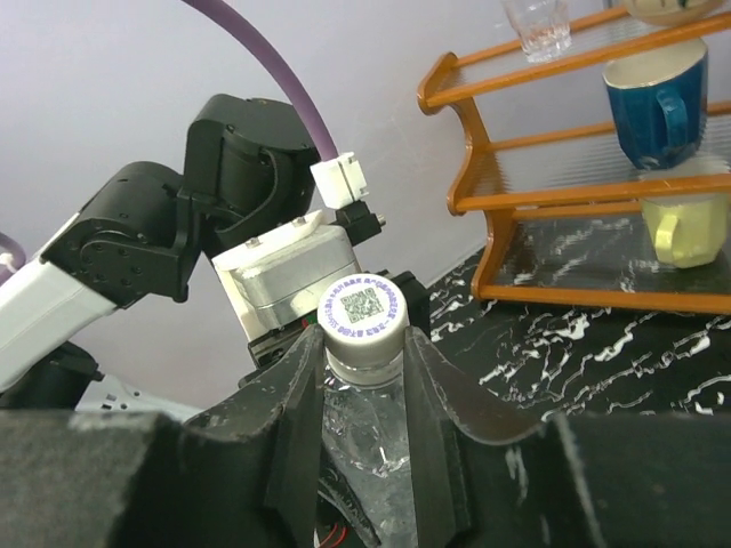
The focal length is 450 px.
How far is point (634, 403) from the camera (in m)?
0.475
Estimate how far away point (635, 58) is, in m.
0.409
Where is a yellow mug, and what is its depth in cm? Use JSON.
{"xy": [687, 225], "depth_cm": 46.8}
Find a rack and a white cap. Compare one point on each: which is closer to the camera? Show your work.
Rack: at (597, 183), depth ≈ 51.6 cm
White cap: at (361, 311), depth ≈ 14.0 cm
Depths: 14.0 < 51.6
Answer: white cap
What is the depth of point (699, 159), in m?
0.449
